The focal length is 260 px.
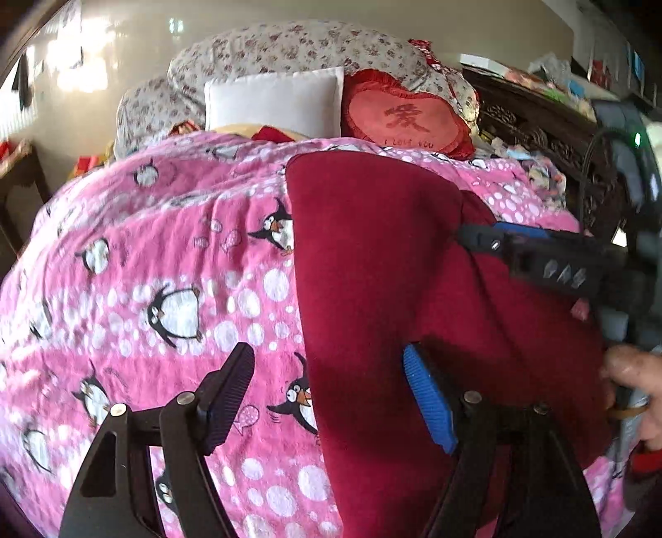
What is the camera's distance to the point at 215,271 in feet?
0.602

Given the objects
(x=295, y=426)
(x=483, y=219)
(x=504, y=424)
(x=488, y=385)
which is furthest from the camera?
(x=483, y=219)

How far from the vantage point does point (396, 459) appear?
9.4cm

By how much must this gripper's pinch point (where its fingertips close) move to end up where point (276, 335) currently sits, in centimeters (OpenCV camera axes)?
(-3.6, 0.4, 3.8)

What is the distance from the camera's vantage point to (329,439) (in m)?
0.104

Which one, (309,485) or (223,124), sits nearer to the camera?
(309,485)

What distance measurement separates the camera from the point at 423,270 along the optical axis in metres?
0.139

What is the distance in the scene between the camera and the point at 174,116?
563 millimetres

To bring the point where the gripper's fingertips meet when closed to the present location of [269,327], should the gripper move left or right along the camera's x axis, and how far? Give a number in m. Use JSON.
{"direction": "left", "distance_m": 0.041}

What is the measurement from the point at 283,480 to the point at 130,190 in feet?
1.076

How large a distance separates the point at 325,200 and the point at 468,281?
0.334 feet

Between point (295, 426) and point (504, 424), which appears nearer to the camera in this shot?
point (504, 424)

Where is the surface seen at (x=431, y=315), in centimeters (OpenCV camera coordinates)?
(5.6, 2.0, 13.0)

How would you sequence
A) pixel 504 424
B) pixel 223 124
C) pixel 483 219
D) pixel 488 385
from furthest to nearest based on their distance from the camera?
pixel 223 124 > pixel 483 219 > pixel 488 385 > pixel 504 424

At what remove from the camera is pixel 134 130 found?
549 mm

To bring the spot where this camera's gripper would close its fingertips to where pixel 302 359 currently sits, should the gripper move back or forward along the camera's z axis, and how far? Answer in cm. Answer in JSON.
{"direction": "forward", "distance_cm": 3.0}

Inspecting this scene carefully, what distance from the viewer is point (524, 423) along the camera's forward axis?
0.054 m

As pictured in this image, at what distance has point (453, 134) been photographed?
0.583m

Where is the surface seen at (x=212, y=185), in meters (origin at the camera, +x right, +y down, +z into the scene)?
(-0.142, -0.113, 0.273)

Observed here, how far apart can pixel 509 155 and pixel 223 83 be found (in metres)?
0.853

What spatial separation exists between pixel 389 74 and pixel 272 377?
88.8 centimetres

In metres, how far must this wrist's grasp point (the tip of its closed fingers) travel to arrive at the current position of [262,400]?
0.064

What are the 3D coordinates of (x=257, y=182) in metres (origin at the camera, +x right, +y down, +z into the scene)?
(-0.080, -0.106, 0.261)

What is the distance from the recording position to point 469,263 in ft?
0.480

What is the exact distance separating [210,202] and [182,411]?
195 millimetres

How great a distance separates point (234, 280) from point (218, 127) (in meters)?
0.574

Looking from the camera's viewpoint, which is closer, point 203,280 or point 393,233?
point 393,233
